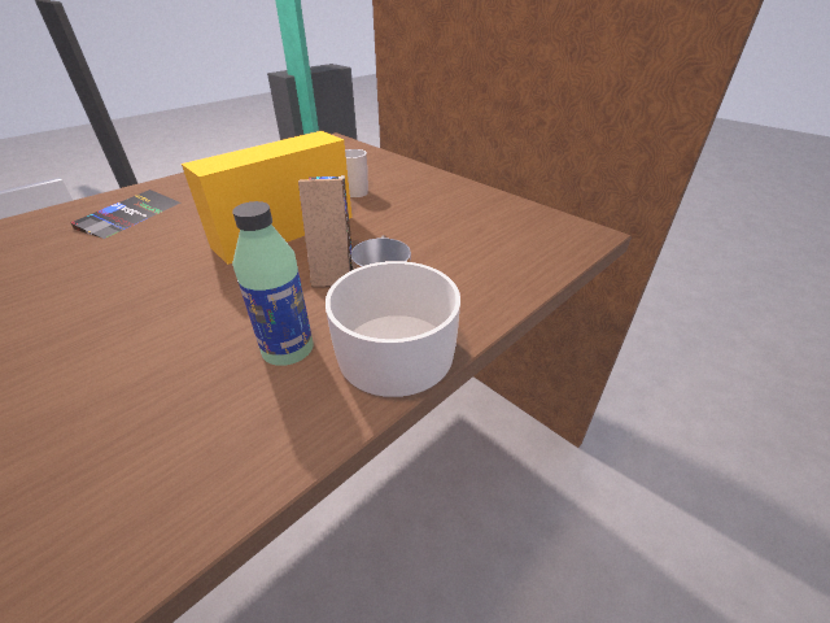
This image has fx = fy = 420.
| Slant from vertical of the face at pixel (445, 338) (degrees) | 1 deg |
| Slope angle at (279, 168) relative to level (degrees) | 90 deg |
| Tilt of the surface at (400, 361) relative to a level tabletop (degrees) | 89 deg |
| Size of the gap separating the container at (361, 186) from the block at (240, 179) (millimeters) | 45 millimeters |
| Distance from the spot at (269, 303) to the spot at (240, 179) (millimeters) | 246 millimeters |
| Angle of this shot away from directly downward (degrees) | 51 deg |
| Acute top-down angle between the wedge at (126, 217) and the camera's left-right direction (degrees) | 64 deg |
